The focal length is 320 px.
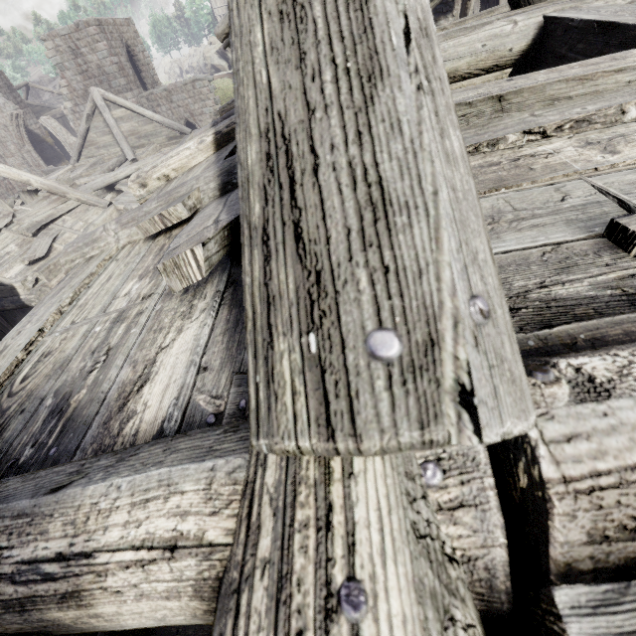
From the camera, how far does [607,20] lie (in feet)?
8.57

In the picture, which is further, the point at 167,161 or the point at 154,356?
the point at 167,161

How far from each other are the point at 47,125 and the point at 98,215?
2218cm

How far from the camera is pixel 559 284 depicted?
37.1 inches

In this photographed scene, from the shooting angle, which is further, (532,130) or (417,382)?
(532,130)

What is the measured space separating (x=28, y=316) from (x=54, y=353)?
2.65 ft

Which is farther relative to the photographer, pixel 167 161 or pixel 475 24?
pixel 475 24

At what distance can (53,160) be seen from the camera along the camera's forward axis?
31344mm

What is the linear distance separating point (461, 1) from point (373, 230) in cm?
1738

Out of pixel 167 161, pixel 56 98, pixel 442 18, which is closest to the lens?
pixel 167 161

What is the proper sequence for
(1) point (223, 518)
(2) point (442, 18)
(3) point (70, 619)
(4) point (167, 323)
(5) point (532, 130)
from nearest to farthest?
(1) point (223, 518), (3) point (70, 619), (4) point (167, 323), (5) point (532, 130), (2) point (442, 18)

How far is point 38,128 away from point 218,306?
4299 centimetres

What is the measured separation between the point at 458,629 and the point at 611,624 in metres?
0.16

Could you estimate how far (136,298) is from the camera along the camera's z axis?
1.72 m

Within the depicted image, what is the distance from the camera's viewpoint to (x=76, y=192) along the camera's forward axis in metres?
12.2

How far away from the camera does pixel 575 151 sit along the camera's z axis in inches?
56.9

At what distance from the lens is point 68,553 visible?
64cm

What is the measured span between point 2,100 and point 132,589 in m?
38.2

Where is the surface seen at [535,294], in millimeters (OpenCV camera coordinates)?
(639, -69, 936)

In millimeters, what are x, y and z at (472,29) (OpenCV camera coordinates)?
(2164, -4043, 4453)

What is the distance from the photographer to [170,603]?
0.59m

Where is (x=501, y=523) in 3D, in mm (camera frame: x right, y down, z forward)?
(245, 274, 424)

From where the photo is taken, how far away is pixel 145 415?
3.38 feet
